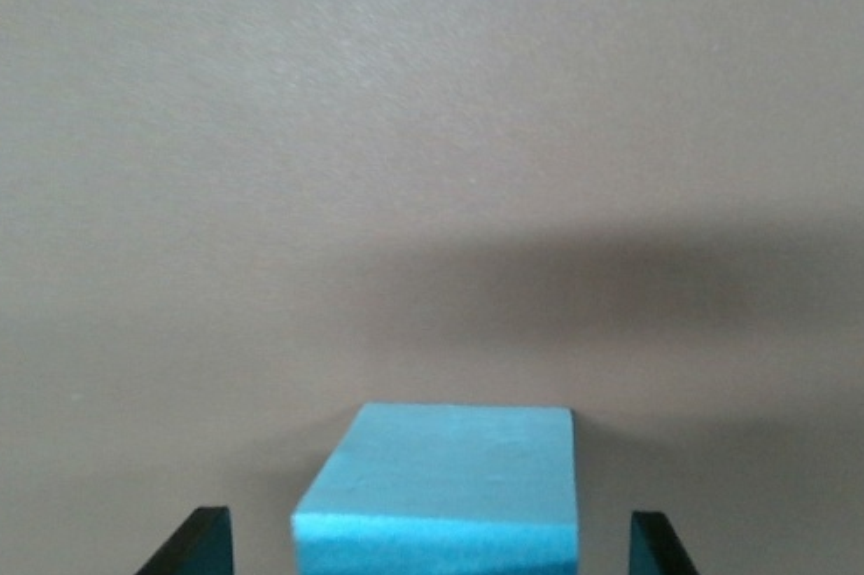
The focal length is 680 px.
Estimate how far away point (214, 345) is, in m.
0.199
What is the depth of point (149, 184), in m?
0.191
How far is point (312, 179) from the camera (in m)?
0.188
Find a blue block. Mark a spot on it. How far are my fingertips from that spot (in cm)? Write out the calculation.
Where the fingertips would meet: at (437, 526), depth ~ 16.4 cm
Blue block: at (436, 523), depth ~ 13.7 cm
Ahead = object depth - fingertip depth = 13.7 - 16.4 = -2.7 cm
Right of the fingertips ~ 0.2 cm
Down from the fingertips ~ -1.1 cm
Distance = sqrt(ahead**2 + right**2 + down**2) = sqrt((-2.7)**2 + 0.2**2 + (-1.1)**2) = 2.9 cm
